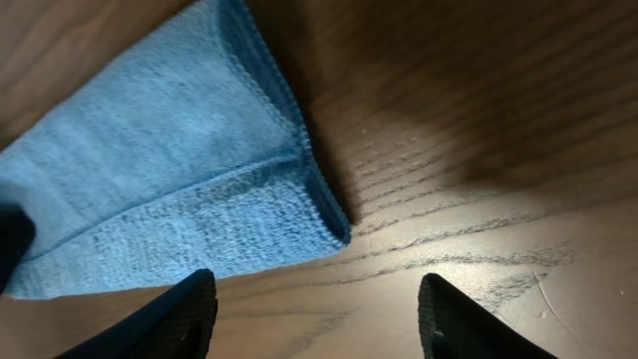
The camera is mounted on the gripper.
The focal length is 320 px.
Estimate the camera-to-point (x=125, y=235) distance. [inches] roughly 7.4 inches
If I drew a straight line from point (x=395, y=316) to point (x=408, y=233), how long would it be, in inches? roughly 1.7 inches
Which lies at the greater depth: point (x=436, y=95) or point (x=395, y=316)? point (x=395, y=316)
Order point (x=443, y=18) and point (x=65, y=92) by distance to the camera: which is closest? point (x=443, y=18)
